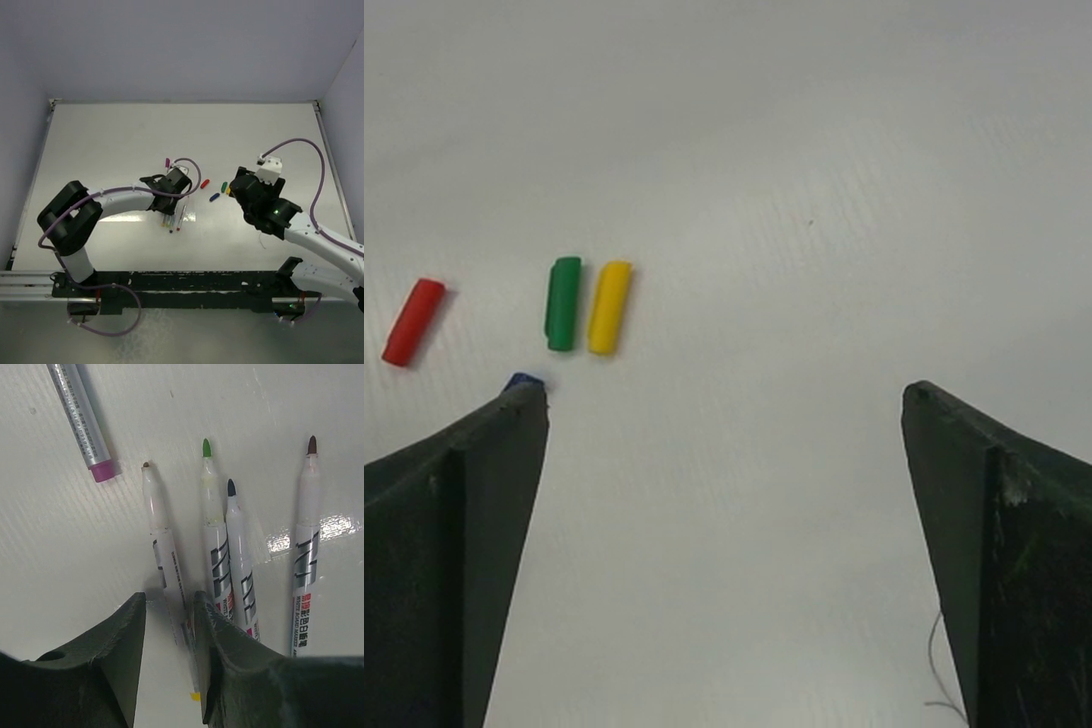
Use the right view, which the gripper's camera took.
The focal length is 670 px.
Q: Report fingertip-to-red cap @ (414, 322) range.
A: 20.5 cm
